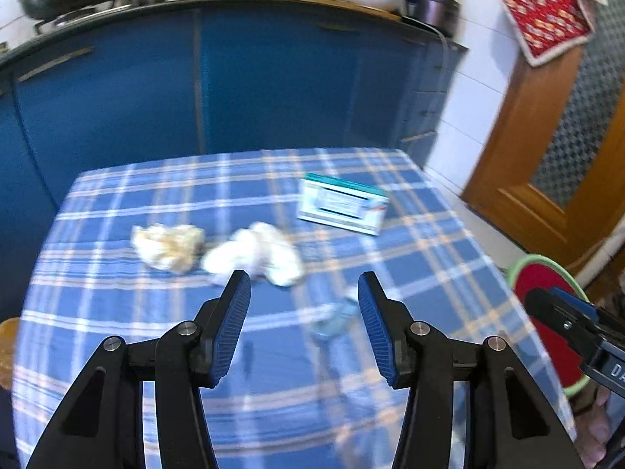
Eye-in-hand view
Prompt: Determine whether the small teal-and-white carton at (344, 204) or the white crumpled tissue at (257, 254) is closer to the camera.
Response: The white crumpled tissue

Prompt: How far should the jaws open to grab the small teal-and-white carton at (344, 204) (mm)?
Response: 53 millimeters

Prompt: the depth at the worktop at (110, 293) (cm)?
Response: 19.6 centimeters

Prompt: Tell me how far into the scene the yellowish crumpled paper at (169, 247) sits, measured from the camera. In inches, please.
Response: 8.0 inches

